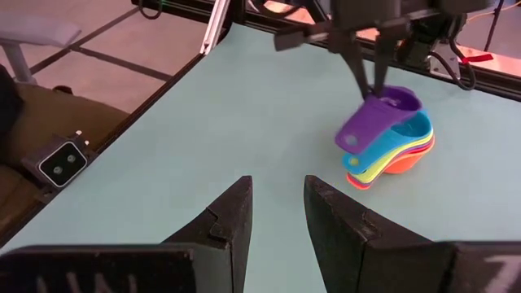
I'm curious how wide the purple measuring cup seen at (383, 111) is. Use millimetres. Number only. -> 37
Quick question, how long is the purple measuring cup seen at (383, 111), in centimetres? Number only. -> 10.4
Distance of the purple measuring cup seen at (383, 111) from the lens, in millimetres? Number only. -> 275
